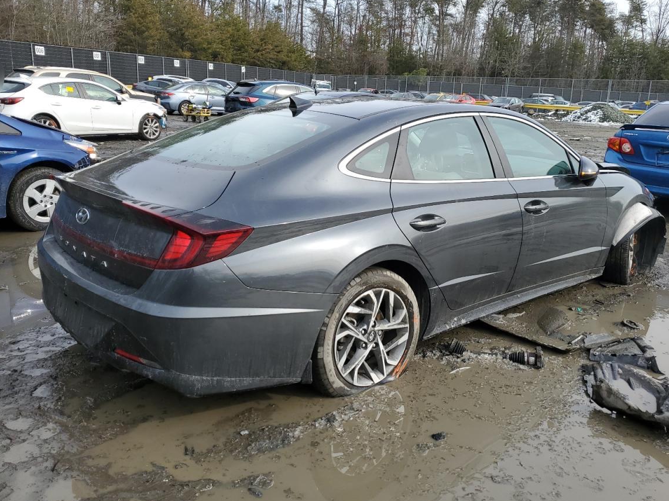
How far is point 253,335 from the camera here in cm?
266

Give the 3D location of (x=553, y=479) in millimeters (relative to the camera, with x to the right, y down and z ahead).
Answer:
(969, 1010, 2636)

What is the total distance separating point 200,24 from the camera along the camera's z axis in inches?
1839

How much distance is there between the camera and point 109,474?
100 inches

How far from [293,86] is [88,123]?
962 centimetres

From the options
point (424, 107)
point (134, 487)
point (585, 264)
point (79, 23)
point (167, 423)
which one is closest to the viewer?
point (134, 487)

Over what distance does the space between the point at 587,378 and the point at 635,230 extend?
1.91 m

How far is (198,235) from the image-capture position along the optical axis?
2.54 m

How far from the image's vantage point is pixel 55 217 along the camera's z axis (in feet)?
11.0

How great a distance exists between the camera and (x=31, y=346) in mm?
3734

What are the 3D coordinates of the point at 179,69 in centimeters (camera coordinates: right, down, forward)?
(-1020, -1194, 3949)

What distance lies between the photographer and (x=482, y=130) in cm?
385

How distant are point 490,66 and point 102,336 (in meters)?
69.4

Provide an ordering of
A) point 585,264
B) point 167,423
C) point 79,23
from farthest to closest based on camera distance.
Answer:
point 79,23 → point 585,264 → point 167,423

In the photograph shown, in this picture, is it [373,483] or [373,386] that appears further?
[373,386]

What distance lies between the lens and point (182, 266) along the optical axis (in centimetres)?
254

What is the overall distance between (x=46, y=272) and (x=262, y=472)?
160 cm

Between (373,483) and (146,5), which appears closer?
(373,483)

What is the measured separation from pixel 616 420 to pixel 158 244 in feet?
8.18

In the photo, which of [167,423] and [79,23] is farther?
[79,23]

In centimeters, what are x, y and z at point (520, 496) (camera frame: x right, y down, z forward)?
(78, 103, 251)

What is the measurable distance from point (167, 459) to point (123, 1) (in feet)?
153

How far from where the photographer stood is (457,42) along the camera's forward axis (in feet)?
224
